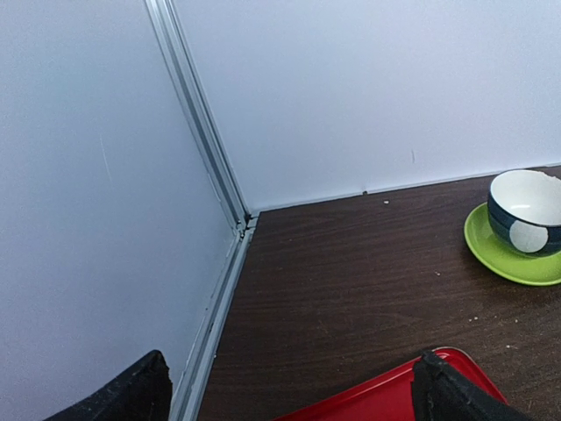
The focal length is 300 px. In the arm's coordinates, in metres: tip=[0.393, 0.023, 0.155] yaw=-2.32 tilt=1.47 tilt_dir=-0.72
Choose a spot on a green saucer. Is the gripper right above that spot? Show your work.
Green saucer: pixel (529, 271)
Spot straight below the gripper: below the picture
Gap right in the picture ≈ 0.220 m
Gap up in the picture ≈ 0.122 m
Picture right, in the arm's axes = (cos(yaw), sin(yaw)) = (cos(-2.32), sin(-2.32)) = (-0.681, -0.732)
Picture up, in the arm's axes = (-sin(yaw), cos(yaw)) = (0.732, -0.681)
Move = gap right · picture right + gap up · picture up = 0.220 · (-0.681, -0.732) + 0.122 · (0.732, -0.681) = (-0.061, -0.244) m
Goal = tip + move = (0.393, 0.023) + (-0.061, -0.244) = (0.332, -0.221) m
Length of the move = √((-0.061)² + (-0.244)²) = 0.252 m
Lined up (within 0.02 m)? 0.252 ≥ 0.02, so no
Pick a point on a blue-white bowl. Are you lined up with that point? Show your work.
Blue-white bowl: pixel (524, 196)
Spot straight below the gripper: below the picture
Gap right in the picture ≈ 0.265 m
Gap up in the picture ≈ 0.201 m
Picture right, in the arm's axes = (cos(yaw), sin(yaw)) = (cos(-2.32), sin(-2.32)) = (-0.681, -0.732)
Picture up, in the arm's axes = (-sin(yaw), cos(yaw)) = (0.732, -0.681)
Move = gap right · picture right + gap up · picture up = 0.265 · (-0.681, -0.732) + 0.201 · (0.732, -0.681) = (-0.033, -0.331) m
Goal = tip + move = (0.393, 0.023) + (-0.033, -0.331) = (0.360, -0.308) m
Length of the move = √((-0.033)² + (-0.331)²) = 0.333 m
Lined up (within 0.02 m)? 0.333 ≥ 0.02, so no
